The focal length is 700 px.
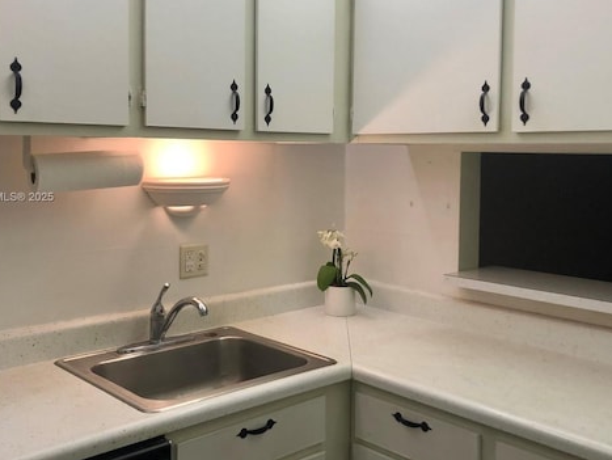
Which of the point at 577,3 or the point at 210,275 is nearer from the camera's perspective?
the point at 577,3

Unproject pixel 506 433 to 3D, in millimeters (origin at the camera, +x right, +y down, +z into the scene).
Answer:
(474, 480, 1682)

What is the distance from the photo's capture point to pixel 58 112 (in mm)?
1654

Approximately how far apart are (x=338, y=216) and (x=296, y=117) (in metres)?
0.69

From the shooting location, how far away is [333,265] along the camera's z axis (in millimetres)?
2556

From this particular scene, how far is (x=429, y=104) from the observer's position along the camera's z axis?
6.78 ft

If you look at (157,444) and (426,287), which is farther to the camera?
(426,287)

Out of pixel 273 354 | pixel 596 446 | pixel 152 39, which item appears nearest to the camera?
pixel 596 446

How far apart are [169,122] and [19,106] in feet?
1.32

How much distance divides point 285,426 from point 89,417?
520 millimetres

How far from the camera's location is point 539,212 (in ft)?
7.40

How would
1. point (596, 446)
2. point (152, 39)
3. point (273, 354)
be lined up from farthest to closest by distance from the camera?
point (273, 354), point (152, 39), point (596, 446)

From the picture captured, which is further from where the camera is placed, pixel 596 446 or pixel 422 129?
pixel 422 129

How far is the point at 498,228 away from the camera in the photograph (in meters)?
2.40

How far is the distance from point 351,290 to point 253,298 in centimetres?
35

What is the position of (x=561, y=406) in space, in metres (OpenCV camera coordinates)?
(0.61, 0.42, 1.70)

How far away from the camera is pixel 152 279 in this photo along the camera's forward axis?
2.23 meters

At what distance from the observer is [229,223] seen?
95.3 inches

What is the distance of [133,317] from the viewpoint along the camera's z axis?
2157 millimetres

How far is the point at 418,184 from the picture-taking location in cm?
249

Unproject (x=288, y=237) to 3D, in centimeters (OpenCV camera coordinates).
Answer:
(-6, 3, 260)

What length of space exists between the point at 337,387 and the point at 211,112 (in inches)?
33.5

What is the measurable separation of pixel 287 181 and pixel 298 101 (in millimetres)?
479
